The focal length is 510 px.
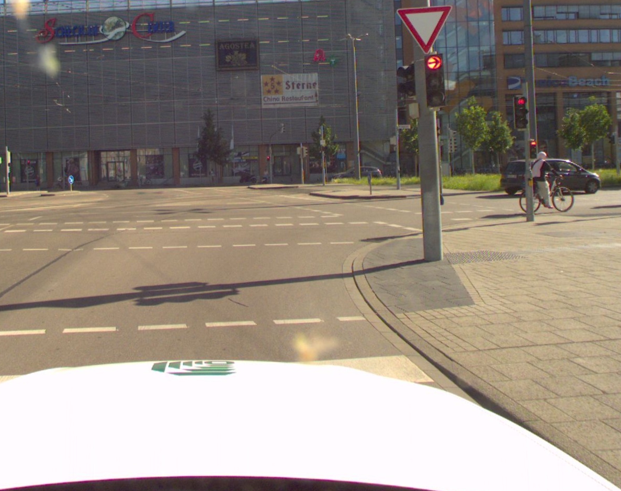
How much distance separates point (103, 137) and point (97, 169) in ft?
14.7

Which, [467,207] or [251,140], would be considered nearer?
[467,207]

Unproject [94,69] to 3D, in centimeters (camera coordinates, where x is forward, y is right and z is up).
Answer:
(5629, -2650, 2108)

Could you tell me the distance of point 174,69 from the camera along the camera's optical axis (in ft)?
191

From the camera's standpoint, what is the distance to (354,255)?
951cm

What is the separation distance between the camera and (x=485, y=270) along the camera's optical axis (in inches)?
307

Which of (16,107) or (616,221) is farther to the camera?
(16,107)

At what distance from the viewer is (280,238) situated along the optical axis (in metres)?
11.2

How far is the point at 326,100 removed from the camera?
6249 centimetres

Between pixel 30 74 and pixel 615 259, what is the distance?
208 feet

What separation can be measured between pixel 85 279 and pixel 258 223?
7208 mm

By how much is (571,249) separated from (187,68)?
56.7m

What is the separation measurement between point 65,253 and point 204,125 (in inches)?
2110

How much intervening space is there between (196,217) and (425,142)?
151 ft

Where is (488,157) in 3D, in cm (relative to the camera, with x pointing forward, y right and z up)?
(7313, 2208, 1175)

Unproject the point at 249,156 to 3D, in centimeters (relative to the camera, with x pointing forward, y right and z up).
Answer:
(6206, -777, 1074)

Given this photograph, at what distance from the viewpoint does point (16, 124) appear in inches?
2175

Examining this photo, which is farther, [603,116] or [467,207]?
[603,116]

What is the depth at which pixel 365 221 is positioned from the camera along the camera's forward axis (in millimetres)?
14600

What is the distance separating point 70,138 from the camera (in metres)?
56.9

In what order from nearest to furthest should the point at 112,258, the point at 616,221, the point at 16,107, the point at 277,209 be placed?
the point at 112,258, the point at 616,221, the point at 277,209, the point at 16,107

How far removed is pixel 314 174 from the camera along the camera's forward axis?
63.8m

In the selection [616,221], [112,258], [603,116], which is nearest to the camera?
[112,258]
